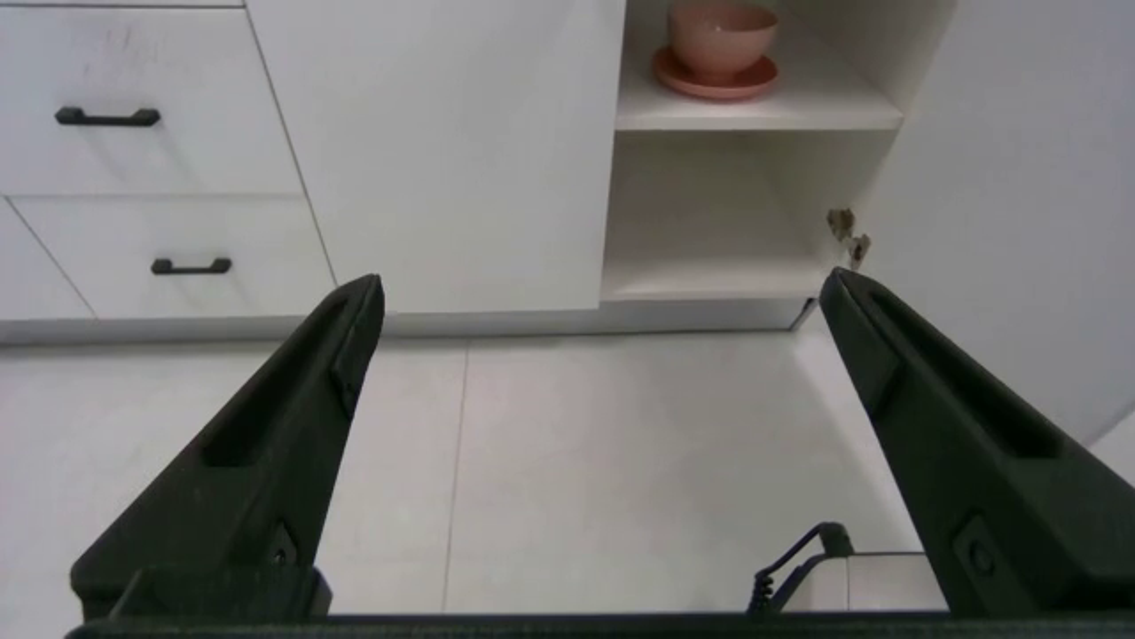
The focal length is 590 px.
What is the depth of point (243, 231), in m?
0.780
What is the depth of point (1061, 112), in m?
0.557
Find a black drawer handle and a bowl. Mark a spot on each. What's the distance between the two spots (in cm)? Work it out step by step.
Black drawer handle: at (68, 116), depth ≈ 65.0 cm
Bowl: at (712, 34), depth ≈ 73.4 cm
Offset across the image ≈ 75.0 cm
Depth offset = 73.4 − 65.0 = 8.4 cm
Total distance = √(offset across the image² + depth offset²) = √(75.0² + 8.4²) = 75.5 cm
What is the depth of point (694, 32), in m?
0.745
